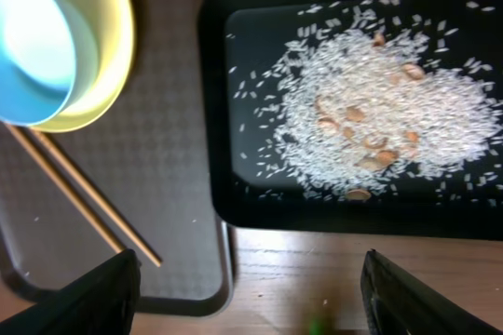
How much up-down offset separates the black tray near (263, 22) from the TCP's approach line in the tool frame?
Up by 7.6 centimeters.
Which way and how far, horizontally and vertically, to line the fingers up with the light blue bowl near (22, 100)?
Left by 20.7 centimeters; up by 1.1 centimeters.
How much left-right adjustment before the fingers are lined up with the black tray near (263, 22)?
Right by 1.2 centimeters.
To have my jaws aim straight at the yellow plate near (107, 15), which way in my camera view: up or down?
Up.
